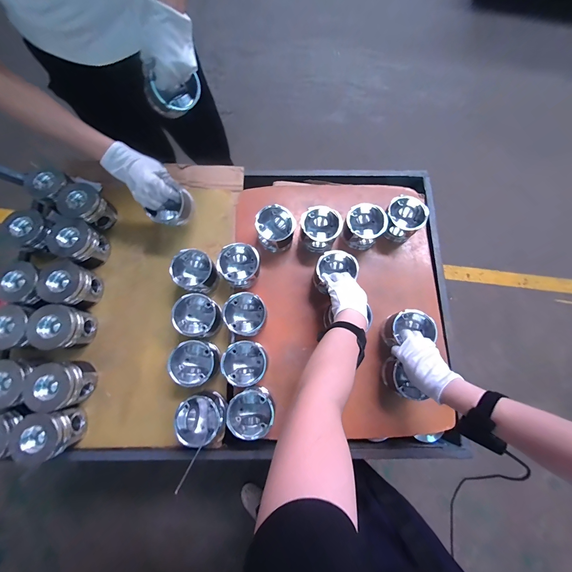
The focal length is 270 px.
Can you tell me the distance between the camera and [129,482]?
1307mm

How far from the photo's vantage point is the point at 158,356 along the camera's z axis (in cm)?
67.3

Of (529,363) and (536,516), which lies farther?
(529,363)

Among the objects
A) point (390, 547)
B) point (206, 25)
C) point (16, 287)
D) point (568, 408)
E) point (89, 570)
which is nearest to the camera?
point (390, 547)

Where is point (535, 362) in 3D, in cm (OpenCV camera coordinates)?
(126.4, 38.6, 138.6)

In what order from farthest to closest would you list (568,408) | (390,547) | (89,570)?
(568,408), (89,570), (390,547)

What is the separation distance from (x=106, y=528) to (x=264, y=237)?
1.528 meters

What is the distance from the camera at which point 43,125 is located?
1.640ft

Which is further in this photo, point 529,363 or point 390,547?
point 529,363

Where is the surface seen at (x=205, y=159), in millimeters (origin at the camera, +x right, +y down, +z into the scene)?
(-303, -478, 1037)

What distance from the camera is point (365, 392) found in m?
0.666

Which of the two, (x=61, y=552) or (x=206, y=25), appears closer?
(x=61, y=552)

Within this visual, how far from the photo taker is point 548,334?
1368 mm

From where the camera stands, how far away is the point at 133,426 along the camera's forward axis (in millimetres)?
625

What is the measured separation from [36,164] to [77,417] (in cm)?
152.0

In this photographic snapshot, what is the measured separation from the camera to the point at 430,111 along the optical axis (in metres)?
1.681

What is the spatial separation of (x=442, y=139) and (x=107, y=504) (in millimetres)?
2716

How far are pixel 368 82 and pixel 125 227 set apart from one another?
178.5cm

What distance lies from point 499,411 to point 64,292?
0.857 metres

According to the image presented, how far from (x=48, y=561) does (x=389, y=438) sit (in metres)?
1.531

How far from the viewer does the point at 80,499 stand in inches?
49.48

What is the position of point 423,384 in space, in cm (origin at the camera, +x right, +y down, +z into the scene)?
(26.3, 18.9, 52.3)

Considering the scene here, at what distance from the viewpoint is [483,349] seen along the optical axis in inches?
55.68
